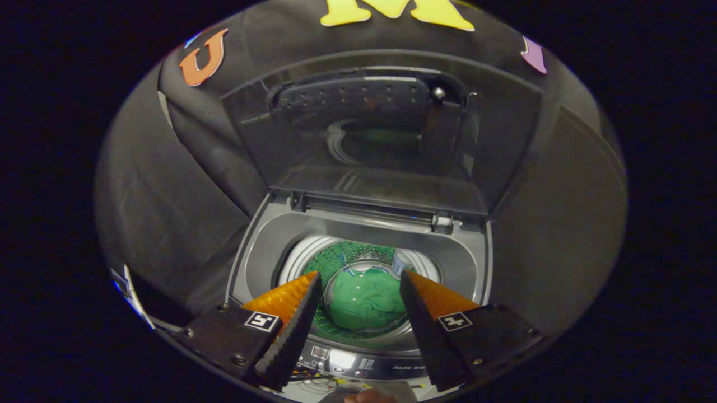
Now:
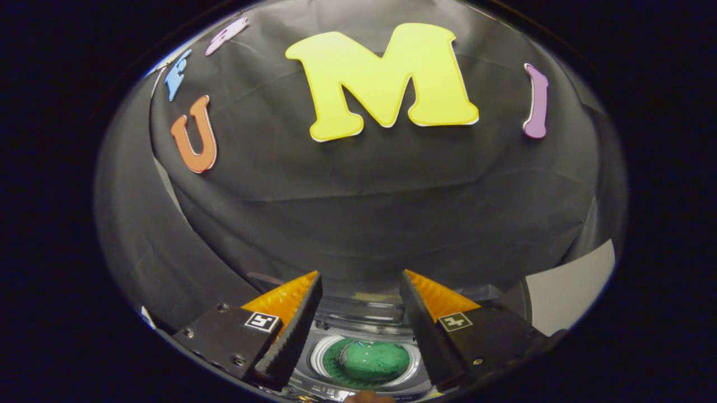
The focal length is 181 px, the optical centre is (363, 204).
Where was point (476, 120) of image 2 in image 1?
[472, 29]
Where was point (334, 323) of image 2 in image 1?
[317, 198]
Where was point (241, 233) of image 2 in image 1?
[231, 137]
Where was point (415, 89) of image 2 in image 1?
out of view
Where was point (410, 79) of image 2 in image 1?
out of view
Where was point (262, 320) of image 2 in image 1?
on the gripper
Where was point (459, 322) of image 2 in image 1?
on the gripper
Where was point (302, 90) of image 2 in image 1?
out of view
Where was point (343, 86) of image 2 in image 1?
out of view
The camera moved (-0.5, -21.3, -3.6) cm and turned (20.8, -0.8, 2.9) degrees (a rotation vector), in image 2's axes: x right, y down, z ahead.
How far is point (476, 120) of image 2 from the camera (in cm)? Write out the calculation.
In image 1: (472, 29)
Lens distortion: too large to triangulate
Depth by eye ≈ 30.4 cm
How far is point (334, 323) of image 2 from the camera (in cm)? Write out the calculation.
In image 1: (317, 198)
Lens distortion: too large to triangulate
Depth by eye ≈ 31.8 cm
